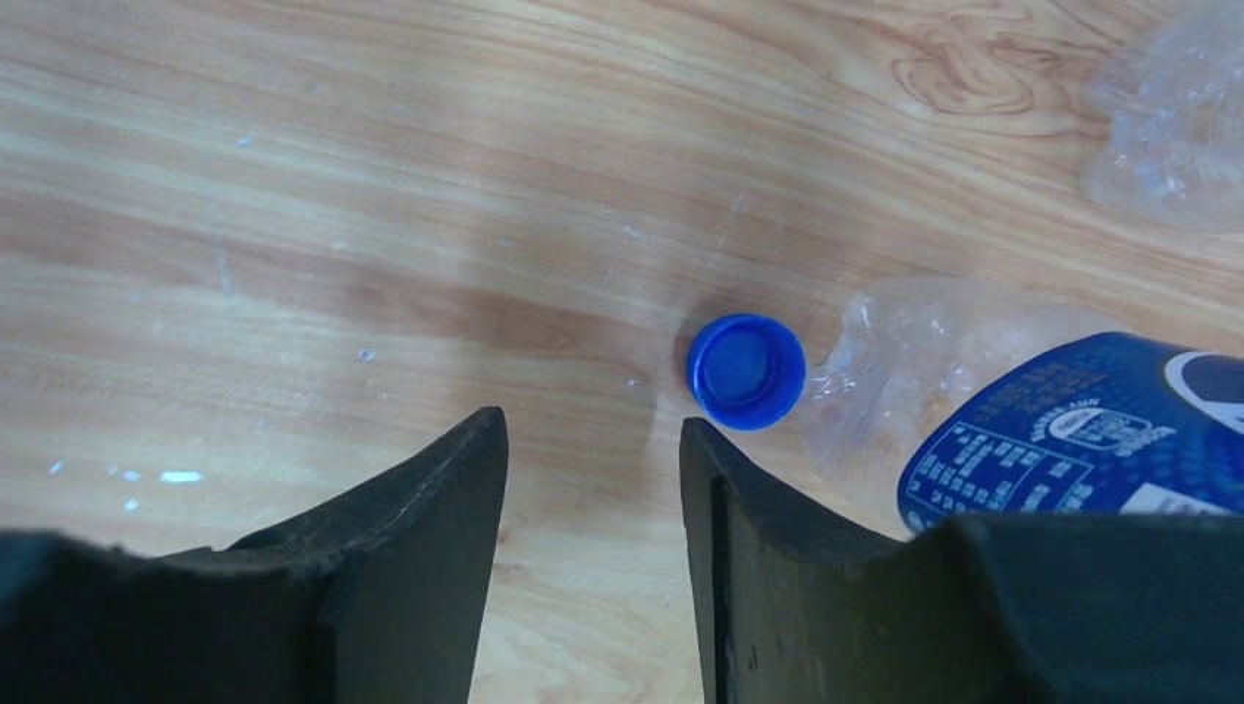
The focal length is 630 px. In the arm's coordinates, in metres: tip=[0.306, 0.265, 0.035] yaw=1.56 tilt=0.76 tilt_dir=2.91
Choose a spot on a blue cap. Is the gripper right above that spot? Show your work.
Blue cap: at (745, 373)
Going straight down, the gripper lands at: (578, 404)
Error right in the image ≈ 0.046 m
Error up in the image ≈ 0.007 m
Image right, in the arm's axes = (cos(yaw), sin(yaw)) = (cos(1.56), sin(1.56)) = (0.011, 1.000)
Image up, in the arm's axes = (-sin(yaw), cos(yaw)) = (-1.000, 0.011)
Move = error right × image right + error up × image up = 0.046 × (0.011, 1.000) + 0.007 × (-1.000, 0.011) = (-0.006, 0.046) m
Goal = tip + move = (0.306, 0.265) + (-0.006, 0.046) = (0.300, 0.311) m
Length of the move = √((-0.006)² + 0.046²) = 0.046 m
Lined up (within 0.02 m)? 0.046 ≥ 0.02, so no
